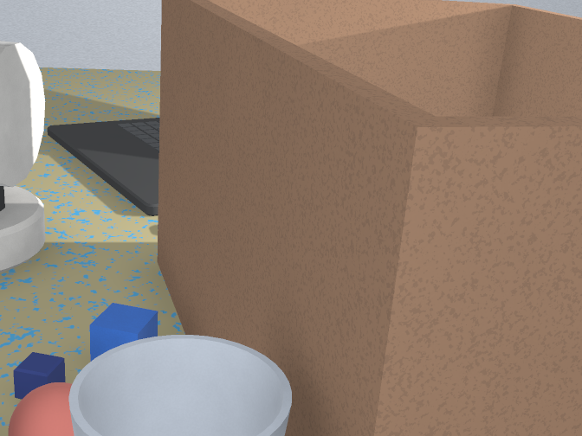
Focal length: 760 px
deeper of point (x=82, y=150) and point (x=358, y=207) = point (x=82, y=150)
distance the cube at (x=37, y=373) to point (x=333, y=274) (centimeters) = 24.2
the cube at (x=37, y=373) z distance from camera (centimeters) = 42.9
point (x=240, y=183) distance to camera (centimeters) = 36.7
